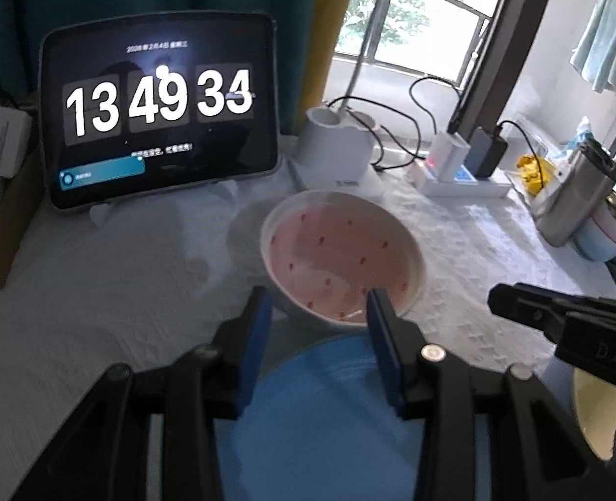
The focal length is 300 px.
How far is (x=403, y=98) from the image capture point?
167.6 cm

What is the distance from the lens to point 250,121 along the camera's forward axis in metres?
0.28

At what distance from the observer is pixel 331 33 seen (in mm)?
268

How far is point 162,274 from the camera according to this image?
0.22 meters

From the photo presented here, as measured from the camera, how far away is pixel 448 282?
0.923ft

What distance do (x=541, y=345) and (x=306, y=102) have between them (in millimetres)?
400

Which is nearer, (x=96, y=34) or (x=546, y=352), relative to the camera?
(x=96, y=34)

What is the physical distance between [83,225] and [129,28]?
0.19 meters

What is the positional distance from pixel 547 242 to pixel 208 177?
0.48 meters

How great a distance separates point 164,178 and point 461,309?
0.31m

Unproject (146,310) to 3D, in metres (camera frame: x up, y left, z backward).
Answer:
(-0.047, 0.121, -0.201)

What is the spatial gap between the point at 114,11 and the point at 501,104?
638 mm

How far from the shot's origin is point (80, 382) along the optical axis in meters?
0.15

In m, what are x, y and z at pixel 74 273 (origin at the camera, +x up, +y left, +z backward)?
(-0.025, 0.197, -0.198)

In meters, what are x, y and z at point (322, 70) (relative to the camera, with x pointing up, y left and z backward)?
(0.211, -0.016, -0.309)

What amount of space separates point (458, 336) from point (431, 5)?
6.792 feet

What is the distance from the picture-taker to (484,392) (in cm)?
6.4

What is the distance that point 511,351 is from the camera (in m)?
0.24

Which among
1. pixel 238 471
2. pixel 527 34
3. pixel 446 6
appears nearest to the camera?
pixel 238 471

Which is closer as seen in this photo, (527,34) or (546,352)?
(546,352)

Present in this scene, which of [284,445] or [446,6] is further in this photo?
[446,6]

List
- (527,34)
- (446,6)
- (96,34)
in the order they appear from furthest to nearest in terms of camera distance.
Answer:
(446,6), (527,34), (96,34)

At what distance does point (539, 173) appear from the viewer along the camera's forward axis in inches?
14.61
